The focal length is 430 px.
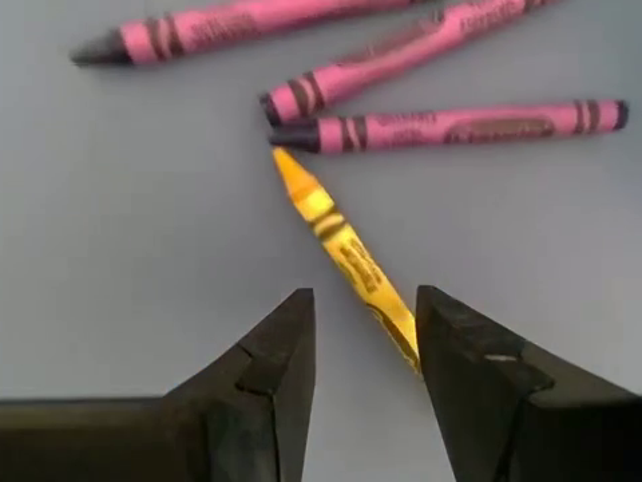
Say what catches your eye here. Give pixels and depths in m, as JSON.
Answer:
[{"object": "yellow-orange crayon", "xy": [344, 248], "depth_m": 0.111}]

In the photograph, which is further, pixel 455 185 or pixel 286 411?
pixel 455 185

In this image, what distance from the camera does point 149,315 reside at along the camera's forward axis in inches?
4.47

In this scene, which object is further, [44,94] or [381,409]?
[381,409]

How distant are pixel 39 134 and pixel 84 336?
0.169 feet

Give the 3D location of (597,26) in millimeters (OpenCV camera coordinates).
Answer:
(74, -57, 115)

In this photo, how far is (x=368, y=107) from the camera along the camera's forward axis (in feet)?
0.366

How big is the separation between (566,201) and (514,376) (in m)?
0.077

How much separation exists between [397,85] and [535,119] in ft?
0.119

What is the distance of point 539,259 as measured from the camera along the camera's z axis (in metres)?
0.124

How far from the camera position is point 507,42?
11.3 cm

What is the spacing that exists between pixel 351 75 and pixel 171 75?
0.043 m

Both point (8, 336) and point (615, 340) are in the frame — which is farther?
point (615, 340)

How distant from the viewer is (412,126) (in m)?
0.108

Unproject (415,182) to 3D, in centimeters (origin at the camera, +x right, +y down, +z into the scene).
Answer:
(2.5, -1.6, 11.6)

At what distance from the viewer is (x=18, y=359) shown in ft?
0.366

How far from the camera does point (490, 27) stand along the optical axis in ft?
0.355

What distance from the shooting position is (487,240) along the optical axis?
121 mm
